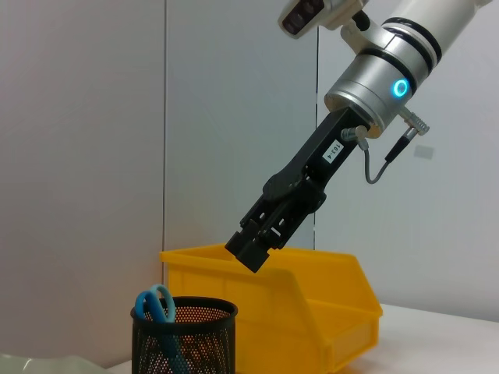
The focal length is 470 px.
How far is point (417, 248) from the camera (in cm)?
81.4
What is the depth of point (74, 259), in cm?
49.1
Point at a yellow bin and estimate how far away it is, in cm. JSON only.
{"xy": [327, 312], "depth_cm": 56.2}
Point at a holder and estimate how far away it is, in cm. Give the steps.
Position in the image: (183, 343)
Edge pixels: (132, 335), (235, 335)
Size in pixels = 235 - 132 = 103 px
Physical size ≈ 7.5 cm
Depth = focal length * physical size / size in pixels = 470 * 7.5 / 103 = 34.2 cm
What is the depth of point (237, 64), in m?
0.702
